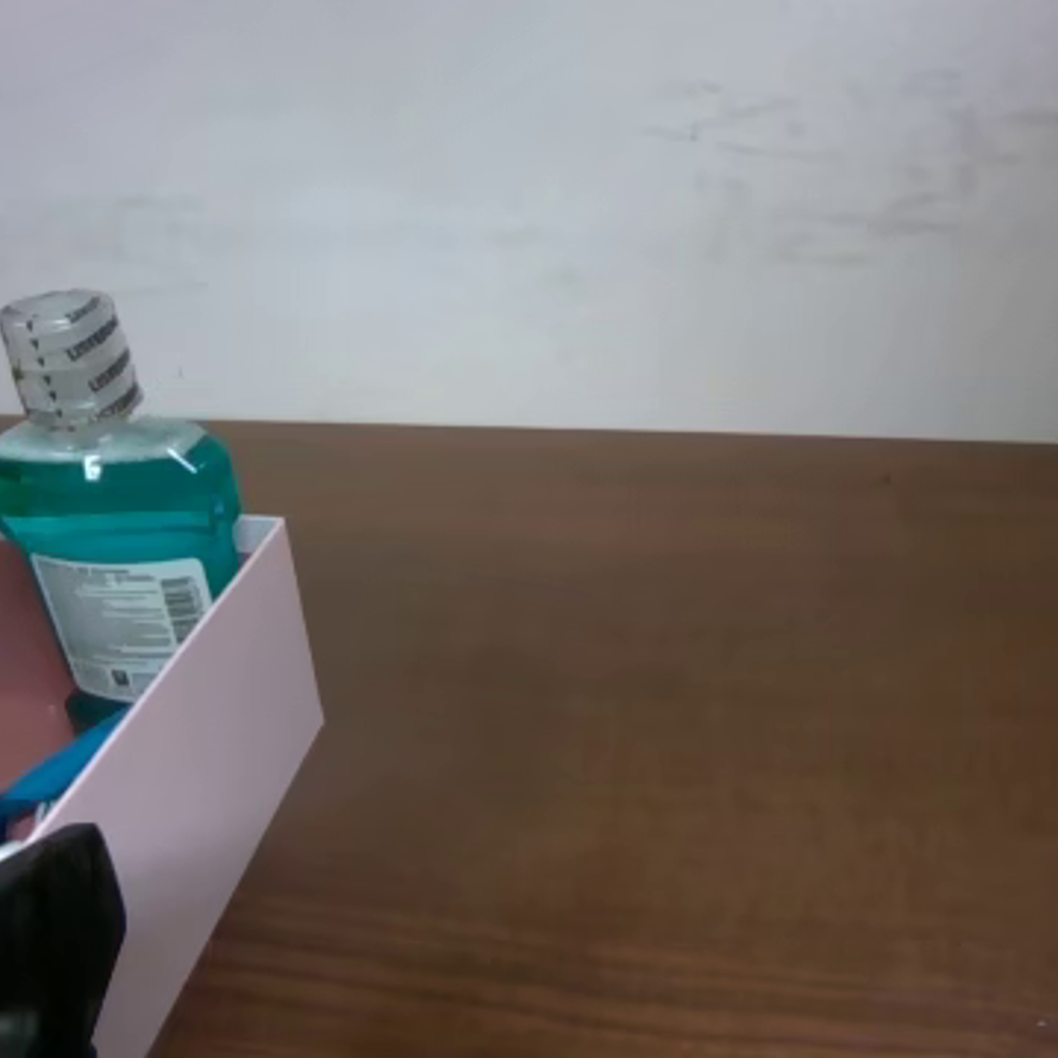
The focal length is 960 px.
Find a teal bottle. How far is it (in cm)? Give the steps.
Location: (110, 486)
Endpoints: (4, 532), (223, 447)
Size in pixels = √((223 − 4)² + (532 − 447)²) = 235 px
Real size ≈ 7.3 cm
Distance from the camera = focal length × real size / size in pixels = 960 × 7.3 / 235 = 29.8 cm
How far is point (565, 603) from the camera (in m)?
0.448
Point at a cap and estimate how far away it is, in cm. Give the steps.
Location: (66, 342)
Endpoints: (53, 294), (87, 425)
Size in pixels = √((87 − 53)² + (425 − 294)²) = 135 px
Real size ≈ 3.8 cm
Distance from the camera = focal length × real size / size in pixels = 960 × 3.8 / 135 = 27.0 cm
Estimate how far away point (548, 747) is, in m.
0.362
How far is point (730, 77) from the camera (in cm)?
52.0
